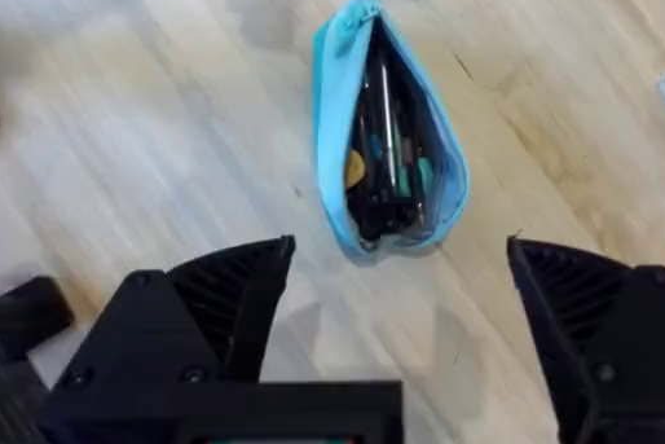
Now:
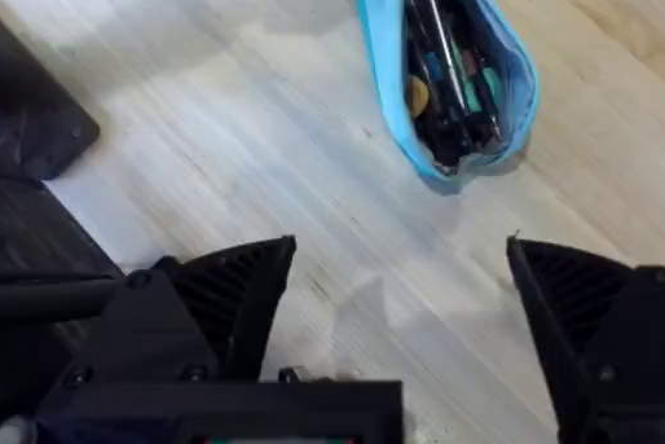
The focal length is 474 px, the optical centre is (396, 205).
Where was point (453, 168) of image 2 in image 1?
[373, 244]
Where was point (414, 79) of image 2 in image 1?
[353, 153]
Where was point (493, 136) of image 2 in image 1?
[416, 221]
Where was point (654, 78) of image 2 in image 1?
[559, 199]
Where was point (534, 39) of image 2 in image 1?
[467, 141]
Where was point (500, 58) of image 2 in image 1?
[436, 154]
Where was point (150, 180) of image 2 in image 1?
[45, 189]
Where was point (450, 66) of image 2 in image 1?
[390, 149]
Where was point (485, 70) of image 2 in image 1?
[420, 160]
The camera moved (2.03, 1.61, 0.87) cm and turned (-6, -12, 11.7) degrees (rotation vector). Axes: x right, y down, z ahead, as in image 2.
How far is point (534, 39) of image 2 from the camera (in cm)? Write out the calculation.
Match in image 1: (467, 141)
Lens distortion: small
Corrected for the turn = (467, 141) rotated by (6, 12, -11.7) degrees = (554, 60)
Disparity in y = 60 - 39 = 21 px
Pixels from centre = 60 - 205 = -145 px
Depth = (focal length * move down - pixels from centre * move ahead) / disparity = (474 * 1.61 - (-145) * 0.87) / 21 = (763.14 - (-126.15)) / 21 = 889.29 / 21 = 42.3 cm
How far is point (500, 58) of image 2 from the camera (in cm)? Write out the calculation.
Match in image 1: (436, 154)
Lens distortion: small
Corrected for the turn = (436, 154) rotated by (6, 12, -11.7) degrees = (523, 82)
Disparity in y = 82 - 58 = 24 px
Pixels from centre = 82 - 205 = -123 px
Depth = (focal length * move down - pixels from centre * move ahead) / disparity = (474 * 1.61 - (-123) * 0.87) / 24 = (763.14 - (-107.01)) / 24 = 870.15 / 24 = 36.3 cm
